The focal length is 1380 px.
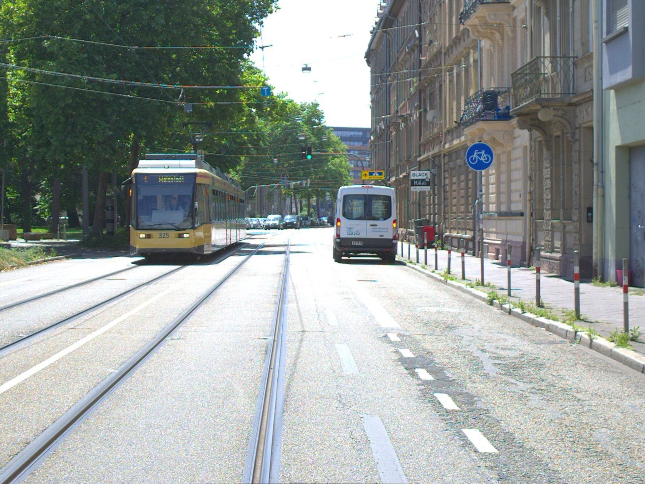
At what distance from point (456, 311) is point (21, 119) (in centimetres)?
3985

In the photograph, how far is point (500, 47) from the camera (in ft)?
150

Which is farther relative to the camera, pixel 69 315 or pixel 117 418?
pixel 69 315

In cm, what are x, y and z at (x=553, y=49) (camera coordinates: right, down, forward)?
(612, -508, 3672)

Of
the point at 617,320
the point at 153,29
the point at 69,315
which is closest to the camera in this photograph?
the point at 617,320

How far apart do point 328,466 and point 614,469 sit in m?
1.82

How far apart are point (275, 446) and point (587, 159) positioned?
23.2 metres

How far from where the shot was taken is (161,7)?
58.1 meters

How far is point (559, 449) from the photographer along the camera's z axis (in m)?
9.35

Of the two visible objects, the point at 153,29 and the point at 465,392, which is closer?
the point at 465,392

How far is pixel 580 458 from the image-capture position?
358 inches

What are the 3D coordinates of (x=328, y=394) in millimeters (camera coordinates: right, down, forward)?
(52, 1305, 11925)

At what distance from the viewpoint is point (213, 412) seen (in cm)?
1091

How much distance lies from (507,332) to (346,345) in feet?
10.8

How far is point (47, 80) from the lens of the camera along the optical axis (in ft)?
181

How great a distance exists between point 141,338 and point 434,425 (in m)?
7.64

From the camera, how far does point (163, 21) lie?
57459 millimetres

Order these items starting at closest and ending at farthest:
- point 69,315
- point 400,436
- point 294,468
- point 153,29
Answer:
1. point 294,468
2. point 400,436
3. point 69,315
4. point 153,29

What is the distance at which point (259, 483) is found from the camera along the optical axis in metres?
7.89

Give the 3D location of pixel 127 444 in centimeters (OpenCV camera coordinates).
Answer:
(-133, 137, 942)

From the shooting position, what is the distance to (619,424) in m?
10.7

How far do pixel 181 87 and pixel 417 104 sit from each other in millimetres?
21988
